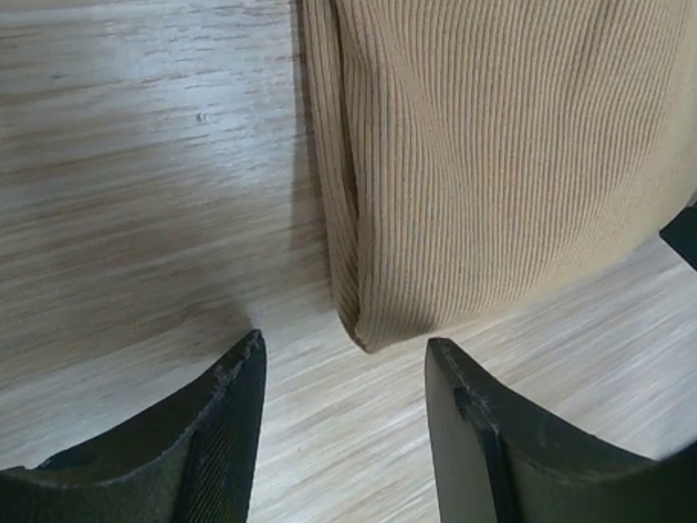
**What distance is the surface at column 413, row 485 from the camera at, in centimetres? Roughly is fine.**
23 centimetres or so.

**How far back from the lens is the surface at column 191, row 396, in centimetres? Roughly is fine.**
Roughly 10 centimetres from the viewpoint.

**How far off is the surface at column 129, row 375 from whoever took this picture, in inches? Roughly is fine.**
About 5 inches.

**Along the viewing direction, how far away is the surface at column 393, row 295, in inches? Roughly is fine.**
I'd estimate 5 inches.

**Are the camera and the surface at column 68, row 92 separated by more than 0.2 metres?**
No

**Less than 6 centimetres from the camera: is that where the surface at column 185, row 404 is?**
No

